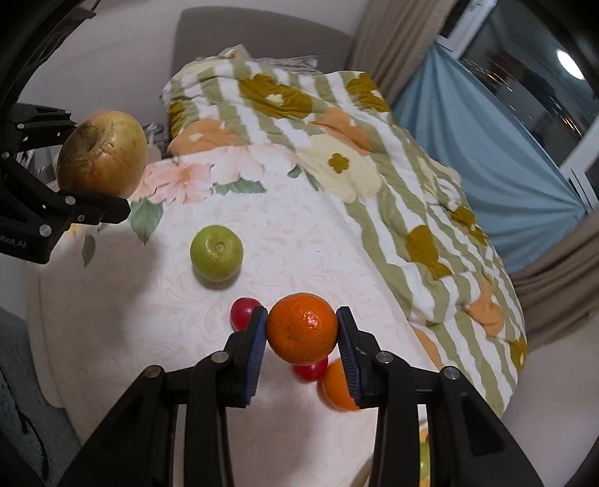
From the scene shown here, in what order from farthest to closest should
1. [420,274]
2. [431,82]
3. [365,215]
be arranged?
[431,82], [365,215], [420,274]

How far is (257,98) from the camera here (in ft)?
2.44

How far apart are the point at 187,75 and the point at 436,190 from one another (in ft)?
3.77

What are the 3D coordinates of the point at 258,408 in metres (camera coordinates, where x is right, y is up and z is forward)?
(-0.038, -0.139, 0.174)

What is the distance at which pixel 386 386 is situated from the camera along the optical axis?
0.199 feet

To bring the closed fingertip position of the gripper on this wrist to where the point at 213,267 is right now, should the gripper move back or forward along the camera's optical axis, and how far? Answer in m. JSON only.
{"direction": "forward", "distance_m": 0.061}

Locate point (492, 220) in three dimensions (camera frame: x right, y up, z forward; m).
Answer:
(1.133, 0.212, 0.990)

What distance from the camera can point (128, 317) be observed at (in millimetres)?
173

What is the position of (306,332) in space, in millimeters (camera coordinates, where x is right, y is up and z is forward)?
(3, -34, 99)

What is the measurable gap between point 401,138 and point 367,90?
0.31 meters

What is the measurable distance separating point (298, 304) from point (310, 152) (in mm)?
655

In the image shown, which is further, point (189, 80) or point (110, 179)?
point (189, 80)

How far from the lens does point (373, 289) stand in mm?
277

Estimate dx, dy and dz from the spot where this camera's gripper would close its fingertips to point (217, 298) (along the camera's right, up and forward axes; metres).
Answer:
(-0.082, -0.005, 0.085)

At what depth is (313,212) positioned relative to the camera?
0.31 meters

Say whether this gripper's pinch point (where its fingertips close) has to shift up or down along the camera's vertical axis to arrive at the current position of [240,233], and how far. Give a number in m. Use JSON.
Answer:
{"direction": "up", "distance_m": 0.062}

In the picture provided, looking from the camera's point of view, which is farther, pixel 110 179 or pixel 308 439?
pixel 308 439

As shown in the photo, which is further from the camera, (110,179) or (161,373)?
(110,179)

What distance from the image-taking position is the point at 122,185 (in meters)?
0.11

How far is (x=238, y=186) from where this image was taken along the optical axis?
0.29 metres

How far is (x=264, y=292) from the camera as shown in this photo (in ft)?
0.77

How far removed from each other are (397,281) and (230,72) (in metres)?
0.94

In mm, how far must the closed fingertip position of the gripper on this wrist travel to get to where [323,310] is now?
28

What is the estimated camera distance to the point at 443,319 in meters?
0.51

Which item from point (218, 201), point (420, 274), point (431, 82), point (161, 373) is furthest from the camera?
point (431, 82)

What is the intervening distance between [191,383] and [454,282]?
66.3 centimetres

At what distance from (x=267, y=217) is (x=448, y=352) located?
56.7 cm
